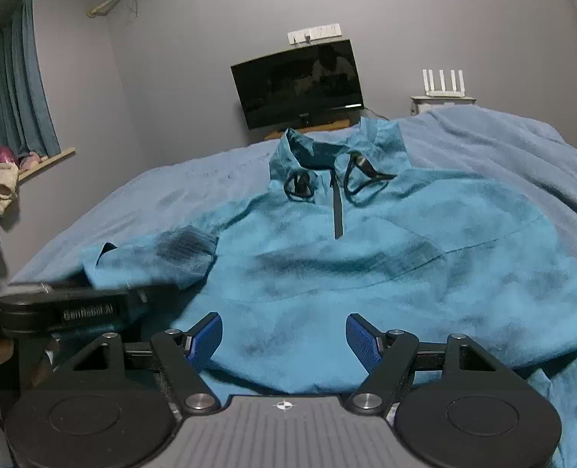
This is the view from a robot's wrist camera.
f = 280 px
Between the spot at (237, 180) and the spot at (193, 177), which is at greater depth?
spot at (193, 177)
What depth would a depth sensor at the camera report for the spot at (171, 142)? I need it in feet. Number only.
8.5
How far does the spot at (101, 98) lie from the point of view of this shot? I need it in feet. Number only.
6.7
How far does the spot at (241, 54) lie from the point of view of this shot? I need it in feet. Number only.
6.8
Please compare the spot at (387, 158) and the spot at (48, 208) and say which is nearer to the camera.
spot at (387, 158)
Say how far the spot at (387, 158) is from the spot at (193, 177). I need it in feet. Number only.
2.0
dist the spot at (171, 142) to the spot at (48, 208)? I need it in feet. Number only.
4.5
